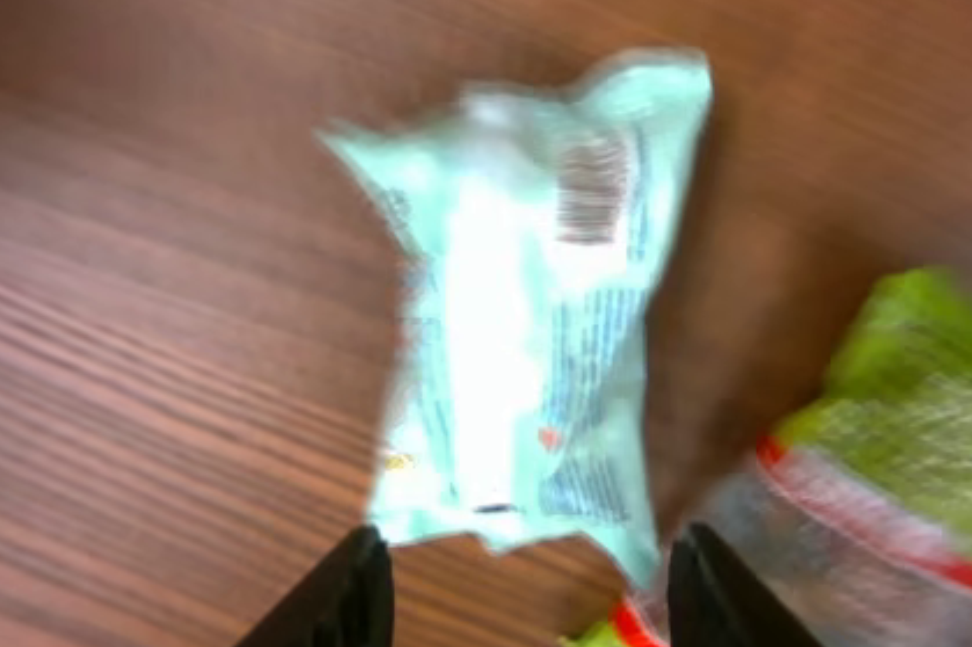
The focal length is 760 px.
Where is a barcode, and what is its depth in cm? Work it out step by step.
Position in the image: (592, 165)
Opposite edges: (591, 245), (595, 143)
Size in pixels = sqrt((595 - 591)**2 + (245 - 143)**2) = 102 px
Real size ~ 2.2 cm
Distance from the camera = focal length * real size / size in pixels = 760 * 2.2 / 102 = 16.4 cm
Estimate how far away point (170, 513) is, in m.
0.235
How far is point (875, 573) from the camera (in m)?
0.204
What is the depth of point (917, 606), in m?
0.208
